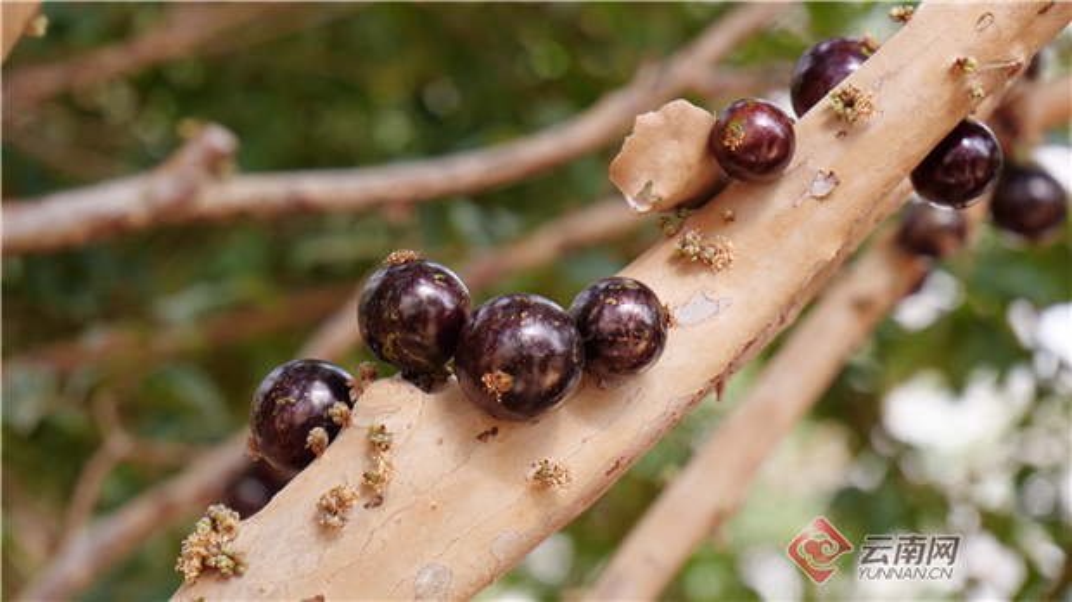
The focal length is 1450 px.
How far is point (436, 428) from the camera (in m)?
0.276
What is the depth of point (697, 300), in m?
0.289
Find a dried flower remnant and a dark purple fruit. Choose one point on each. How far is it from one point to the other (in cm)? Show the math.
Dried flower remnant: pixel (211, 545), depth ≈ 27.1 cm
Dark purple fruit: pixel (519, 357), depth ≈ 26.8 cm
Difference in the image plane ≈ 6.8 cm
Depth difference = 27.1 − 26.8 = 0.3 cm
Total distance = √(difference in the image plane² + depth difference²) = √(6.8² + 0.3²) = 6.8 cm
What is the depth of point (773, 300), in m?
0.289
